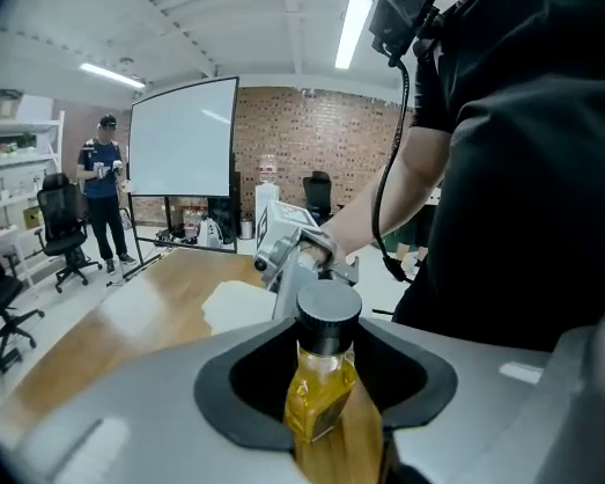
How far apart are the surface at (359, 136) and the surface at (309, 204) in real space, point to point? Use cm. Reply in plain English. Close to 143 cm.
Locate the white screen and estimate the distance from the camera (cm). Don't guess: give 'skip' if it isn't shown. (185, 140), 111 cm
